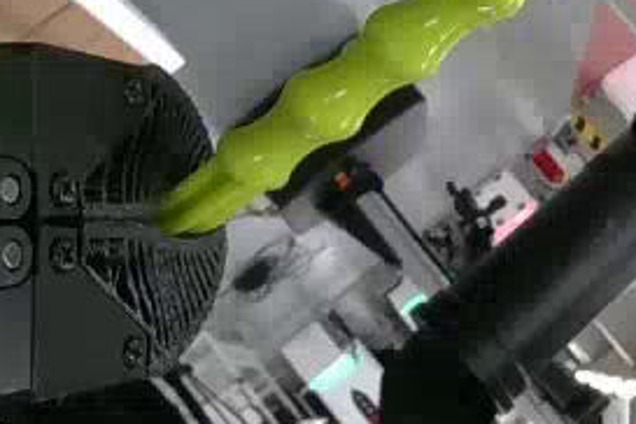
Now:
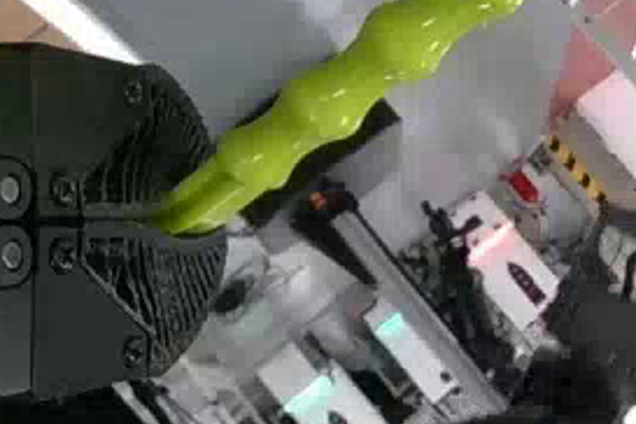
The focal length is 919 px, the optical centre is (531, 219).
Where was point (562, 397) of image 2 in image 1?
moved
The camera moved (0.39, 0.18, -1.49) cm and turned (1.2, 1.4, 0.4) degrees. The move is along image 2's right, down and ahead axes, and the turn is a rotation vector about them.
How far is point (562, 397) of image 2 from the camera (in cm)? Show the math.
Match in image 1: it moved, so can't triangulate
Depth by eye ≈ 55.2 cm
